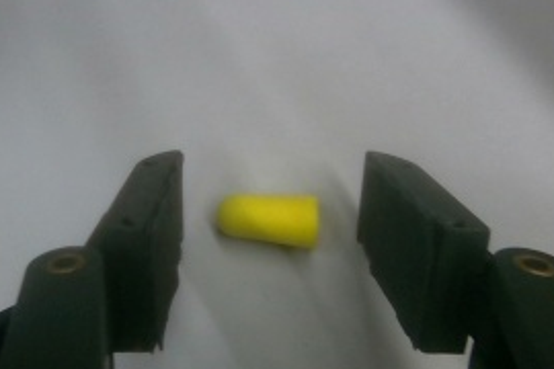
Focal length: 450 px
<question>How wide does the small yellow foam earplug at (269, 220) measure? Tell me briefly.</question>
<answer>Best guess: 1.1 cm.</answer>
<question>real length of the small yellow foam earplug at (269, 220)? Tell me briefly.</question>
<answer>Approximately 2.5 cm.</answer>
